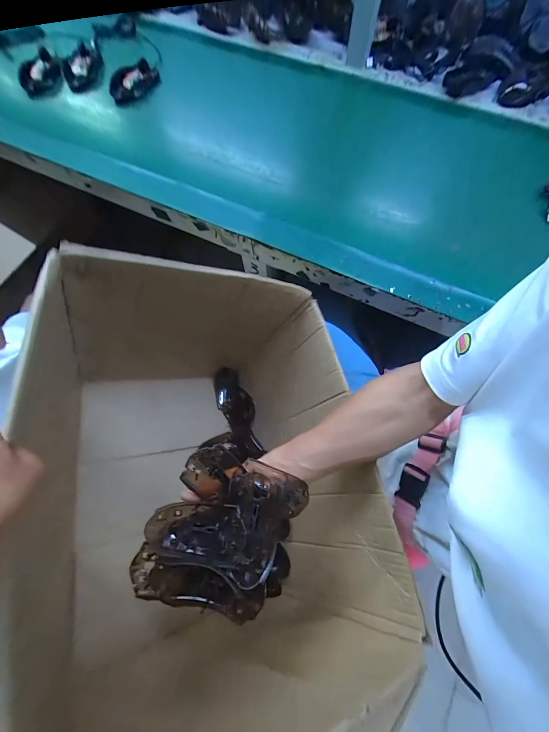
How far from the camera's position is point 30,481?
0.193 metres

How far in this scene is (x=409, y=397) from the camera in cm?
34.0

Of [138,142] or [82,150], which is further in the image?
[138,142]

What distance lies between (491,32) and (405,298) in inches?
23.89

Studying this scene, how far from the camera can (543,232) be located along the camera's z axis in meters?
0.796

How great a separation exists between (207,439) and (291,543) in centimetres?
29.1

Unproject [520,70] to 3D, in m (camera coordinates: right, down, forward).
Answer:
(0.456, -0.549, 0.534)

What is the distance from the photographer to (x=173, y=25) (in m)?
0.682

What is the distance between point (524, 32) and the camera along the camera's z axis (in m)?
0.531

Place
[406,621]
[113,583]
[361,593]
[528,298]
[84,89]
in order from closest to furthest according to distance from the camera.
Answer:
[528,298], [406,621], [361,593], [113,583], [84,89]

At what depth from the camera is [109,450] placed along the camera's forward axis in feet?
1.938

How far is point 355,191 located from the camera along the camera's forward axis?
31.69 inches

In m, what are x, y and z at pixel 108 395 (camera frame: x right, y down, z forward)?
(-0.351, 0.063, 0.609)

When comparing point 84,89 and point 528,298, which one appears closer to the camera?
point 528,298

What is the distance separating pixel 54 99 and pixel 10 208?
0.997 ft

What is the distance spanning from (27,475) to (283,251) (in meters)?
0.415

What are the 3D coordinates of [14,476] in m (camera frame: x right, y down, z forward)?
(-0.167, 0.071, 0.184)

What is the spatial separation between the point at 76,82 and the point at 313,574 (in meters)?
1.087

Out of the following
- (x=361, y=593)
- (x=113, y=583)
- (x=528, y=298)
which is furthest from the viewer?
(x=113, y=583)

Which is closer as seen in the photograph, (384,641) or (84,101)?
(384,641)

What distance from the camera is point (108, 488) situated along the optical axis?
0.575 m

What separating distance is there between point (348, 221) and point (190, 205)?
555mm

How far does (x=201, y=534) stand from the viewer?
0.334 metres
